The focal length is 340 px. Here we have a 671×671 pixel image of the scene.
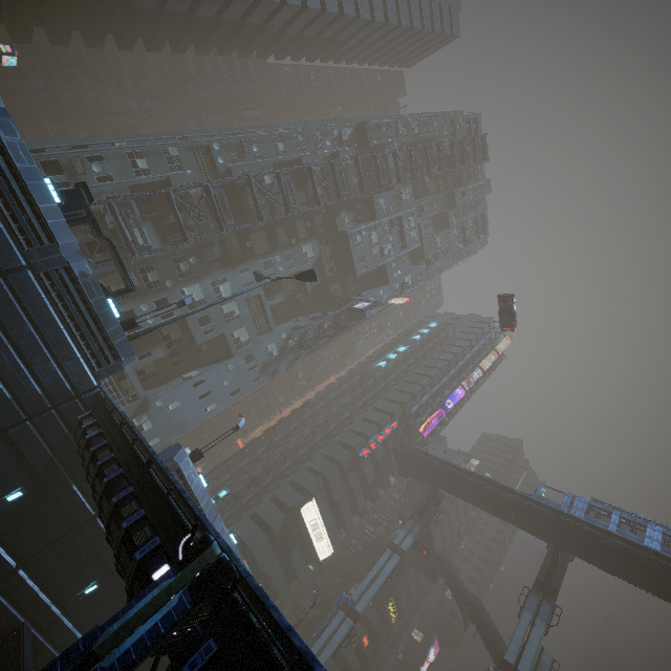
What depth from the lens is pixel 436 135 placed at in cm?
5684

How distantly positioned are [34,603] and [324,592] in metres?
46.7

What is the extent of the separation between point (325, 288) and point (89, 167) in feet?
86.9

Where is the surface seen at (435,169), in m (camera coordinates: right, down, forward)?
(17.24, -28.62, 57.78)

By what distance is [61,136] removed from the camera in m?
48.9

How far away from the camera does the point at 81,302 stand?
51.8 ft

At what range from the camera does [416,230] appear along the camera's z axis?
51.2 m

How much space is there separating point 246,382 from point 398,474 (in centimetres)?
3116

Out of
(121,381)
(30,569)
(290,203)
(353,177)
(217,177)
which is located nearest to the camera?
(30,569)

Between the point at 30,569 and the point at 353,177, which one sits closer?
the point at 30,569

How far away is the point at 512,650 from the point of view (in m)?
32.3

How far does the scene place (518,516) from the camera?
40594mm

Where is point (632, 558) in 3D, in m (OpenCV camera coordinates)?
(28.74, 21.54, 32.44)

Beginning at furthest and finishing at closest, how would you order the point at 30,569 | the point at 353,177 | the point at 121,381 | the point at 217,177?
the point at 353,177, the point at 217,177, the point at 121,381, the point at 30,569

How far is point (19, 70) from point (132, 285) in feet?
158

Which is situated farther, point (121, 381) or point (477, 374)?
point (477, 374)

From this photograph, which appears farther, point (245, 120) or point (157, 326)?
point (245, 120)

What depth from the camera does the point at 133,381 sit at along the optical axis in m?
30.1

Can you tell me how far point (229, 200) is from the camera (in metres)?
34.0

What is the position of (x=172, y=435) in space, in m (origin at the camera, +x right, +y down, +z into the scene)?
(-16.04, 9.85, 33.00)

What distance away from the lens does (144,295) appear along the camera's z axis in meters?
29.9

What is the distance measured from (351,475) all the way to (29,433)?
40.2 meters

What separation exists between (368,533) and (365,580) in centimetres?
1945
